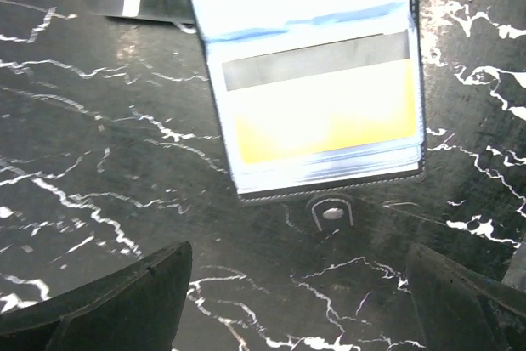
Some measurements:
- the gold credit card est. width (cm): 4.8
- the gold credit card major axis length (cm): 8.6
